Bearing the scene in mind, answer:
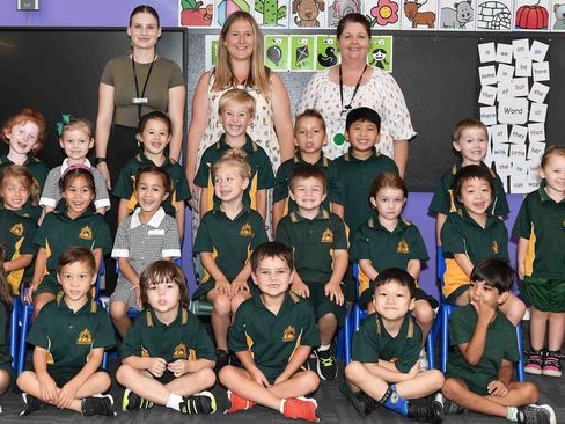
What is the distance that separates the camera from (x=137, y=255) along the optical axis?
3795mm

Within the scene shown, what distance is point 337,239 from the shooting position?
12.5 feet

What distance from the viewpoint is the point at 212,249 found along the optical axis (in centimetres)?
381

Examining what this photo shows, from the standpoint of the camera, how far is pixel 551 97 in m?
4.98

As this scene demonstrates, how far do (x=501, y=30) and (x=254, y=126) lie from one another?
171cm

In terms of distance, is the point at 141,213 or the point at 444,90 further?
the point at 444,90

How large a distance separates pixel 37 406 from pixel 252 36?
2.08 metres

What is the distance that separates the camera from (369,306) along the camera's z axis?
366 cm

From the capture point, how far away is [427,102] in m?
4.98

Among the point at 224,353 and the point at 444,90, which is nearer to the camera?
the point at 224,353

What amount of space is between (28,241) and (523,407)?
7.74ft

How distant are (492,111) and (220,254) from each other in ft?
6.89

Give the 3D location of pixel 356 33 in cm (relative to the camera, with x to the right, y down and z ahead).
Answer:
(38, -93, 430)

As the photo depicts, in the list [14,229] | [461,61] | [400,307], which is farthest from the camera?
[461,61]

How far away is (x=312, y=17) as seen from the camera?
4.86 meters

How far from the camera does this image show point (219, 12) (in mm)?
4852

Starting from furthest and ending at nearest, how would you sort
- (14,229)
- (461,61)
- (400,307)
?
1. (461,61)
2. (14,229)
3. (400,307)

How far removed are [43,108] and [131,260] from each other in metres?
1.47

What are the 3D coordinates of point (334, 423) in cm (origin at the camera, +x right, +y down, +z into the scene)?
(20, 83, 322)

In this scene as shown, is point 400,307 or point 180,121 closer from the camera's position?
point 400,307

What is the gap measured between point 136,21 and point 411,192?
1.97m

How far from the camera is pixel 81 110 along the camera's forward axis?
4.82 metres

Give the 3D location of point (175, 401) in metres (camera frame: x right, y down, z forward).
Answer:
(-0.43, 0.76, 3.25)
